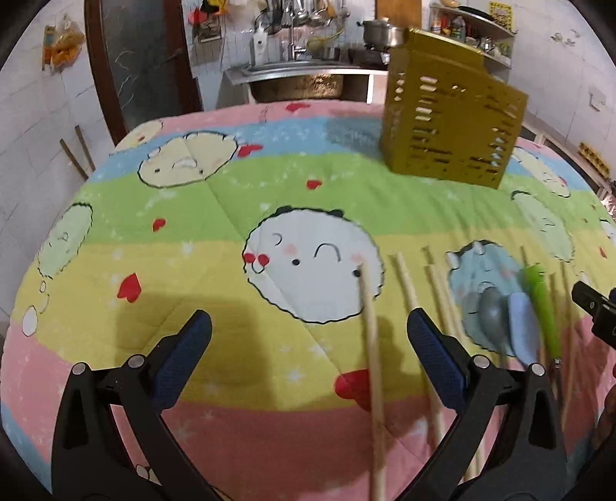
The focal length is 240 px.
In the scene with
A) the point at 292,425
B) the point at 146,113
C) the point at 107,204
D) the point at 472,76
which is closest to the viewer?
the point at 292,425

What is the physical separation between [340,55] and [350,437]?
1602 mm

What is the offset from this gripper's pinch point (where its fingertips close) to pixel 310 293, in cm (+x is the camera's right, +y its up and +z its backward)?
(0.2, 0.6, -1.1)

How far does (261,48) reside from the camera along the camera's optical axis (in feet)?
3.229

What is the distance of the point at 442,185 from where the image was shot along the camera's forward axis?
0.215m

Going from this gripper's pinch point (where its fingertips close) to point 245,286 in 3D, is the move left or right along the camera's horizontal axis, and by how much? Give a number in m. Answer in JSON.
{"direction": "left", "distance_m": 0.039}

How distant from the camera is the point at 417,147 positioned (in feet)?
0.669

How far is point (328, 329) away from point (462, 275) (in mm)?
105

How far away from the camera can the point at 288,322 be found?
0.425 feet

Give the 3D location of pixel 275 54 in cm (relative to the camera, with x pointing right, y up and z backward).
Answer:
(-18.9, 112.3, -106.0)

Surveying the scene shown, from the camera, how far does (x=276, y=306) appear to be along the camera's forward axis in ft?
0.447

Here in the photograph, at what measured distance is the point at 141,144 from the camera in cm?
30.0

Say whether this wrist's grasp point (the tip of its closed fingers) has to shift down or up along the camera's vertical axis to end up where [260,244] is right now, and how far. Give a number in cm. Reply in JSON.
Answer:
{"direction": "up", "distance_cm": 3.5}

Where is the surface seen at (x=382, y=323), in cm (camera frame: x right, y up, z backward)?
(4.3, -4.5, -12.8)

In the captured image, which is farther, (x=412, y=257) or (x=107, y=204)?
(x=107, y=204)

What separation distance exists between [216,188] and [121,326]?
149mm

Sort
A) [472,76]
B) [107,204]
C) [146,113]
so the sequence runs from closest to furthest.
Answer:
[472,76], [107,204], [146,113]

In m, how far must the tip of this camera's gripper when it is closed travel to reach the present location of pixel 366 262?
0.052

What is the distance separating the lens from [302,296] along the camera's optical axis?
0.461 feet

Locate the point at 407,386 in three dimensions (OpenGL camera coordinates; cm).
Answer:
(5.3, -7.5, -10.3)

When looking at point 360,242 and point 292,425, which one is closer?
point 292,425

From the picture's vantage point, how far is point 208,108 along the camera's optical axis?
1198 millimetres

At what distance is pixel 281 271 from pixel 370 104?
0.364m

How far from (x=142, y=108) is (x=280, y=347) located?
5.323 ft

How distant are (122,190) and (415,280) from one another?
0.310 m

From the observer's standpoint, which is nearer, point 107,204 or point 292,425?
point 292,425

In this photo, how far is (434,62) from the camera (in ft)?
0.447
